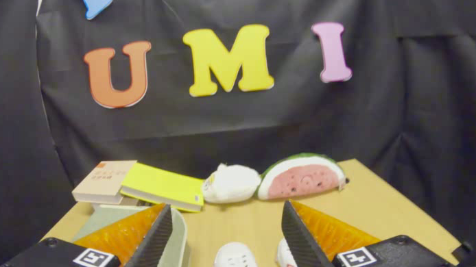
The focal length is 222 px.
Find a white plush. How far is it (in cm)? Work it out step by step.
Position in the image: (231, 183)
Edges: (202, 184), (259, 184)
Apparent span = 259 - 202 = 57 px
Real span ≈ 17.5 cm
Distance = focal length * real span / apparent span = 222 * 17.5 / 57 = 68.2 cm
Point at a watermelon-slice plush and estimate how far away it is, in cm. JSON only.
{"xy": [303, 179], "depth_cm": 61.3}
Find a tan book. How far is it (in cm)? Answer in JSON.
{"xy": [103, 182], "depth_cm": 56.5}
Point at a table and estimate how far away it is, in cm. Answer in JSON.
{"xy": [387, 204], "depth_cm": 46.9}
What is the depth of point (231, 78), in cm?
85.4
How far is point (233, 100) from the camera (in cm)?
86.1
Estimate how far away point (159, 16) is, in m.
0.813
